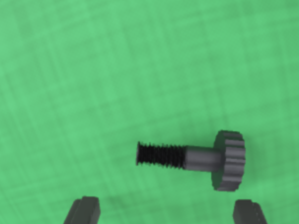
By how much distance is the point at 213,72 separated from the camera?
0.420 feet

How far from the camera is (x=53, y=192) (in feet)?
0.497

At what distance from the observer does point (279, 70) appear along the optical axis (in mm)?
126

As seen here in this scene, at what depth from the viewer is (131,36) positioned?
125 millimetres

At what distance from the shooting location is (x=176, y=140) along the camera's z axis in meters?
0.139

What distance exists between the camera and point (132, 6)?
0.121m

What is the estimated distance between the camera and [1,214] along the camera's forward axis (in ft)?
0.524

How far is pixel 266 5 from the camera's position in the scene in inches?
4.62

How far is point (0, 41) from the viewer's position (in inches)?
5.02
